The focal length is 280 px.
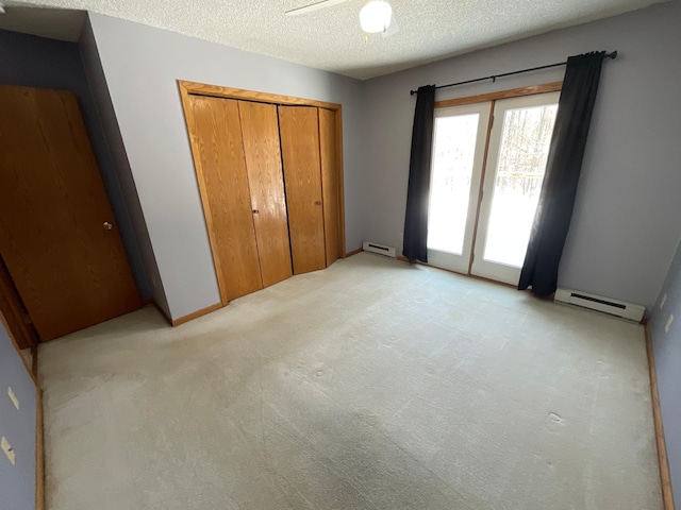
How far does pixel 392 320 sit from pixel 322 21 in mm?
2477

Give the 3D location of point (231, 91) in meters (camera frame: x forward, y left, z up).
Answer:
(2.54, 1.00, 1.50)

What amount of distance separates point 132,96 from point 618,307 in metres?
4.37

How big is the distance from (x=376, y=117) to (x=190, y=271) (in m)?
3.00

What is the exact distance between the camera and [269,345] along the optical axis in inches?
89.7

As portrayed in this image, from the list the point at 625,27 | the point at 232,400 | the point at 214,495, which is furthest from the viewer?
the point at 625,27

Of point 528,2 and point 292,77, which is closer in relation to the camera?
point 528,2

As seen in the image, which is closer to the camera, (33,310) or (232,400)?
(232,400)

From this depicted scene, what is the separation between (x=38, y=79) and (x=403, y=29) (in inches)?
116

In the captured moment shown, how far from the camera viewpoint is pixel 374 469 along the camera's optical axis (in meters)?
1.36

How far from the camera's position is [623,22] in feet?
6.89

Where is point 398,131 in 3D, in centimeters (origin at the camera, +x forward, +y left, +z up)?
(359, -75, 161)

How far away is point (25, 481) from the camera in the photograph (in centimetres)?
120

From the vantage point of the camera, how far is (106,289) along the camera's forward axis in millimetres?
2697

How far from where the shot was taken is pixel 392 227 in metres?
4.03

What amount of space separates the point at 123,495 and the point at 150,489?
113 mm

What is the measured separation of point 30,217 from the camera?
2244 mm

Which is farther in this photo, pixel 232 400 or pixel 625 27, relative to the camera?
pixel 625 27

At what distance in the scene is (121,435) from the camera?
1.57 m

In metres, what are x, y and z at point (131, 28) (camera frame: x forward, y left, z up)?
(1.97, 1.49, 1.62)

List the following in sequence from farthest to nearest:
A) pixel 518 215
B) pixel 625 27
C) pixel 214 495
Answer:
pixel 518 215 > pixel 625 27 > pixel 214 495

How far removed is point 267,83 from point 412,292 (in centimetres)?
266

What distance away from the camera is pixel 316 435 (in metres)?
1.53
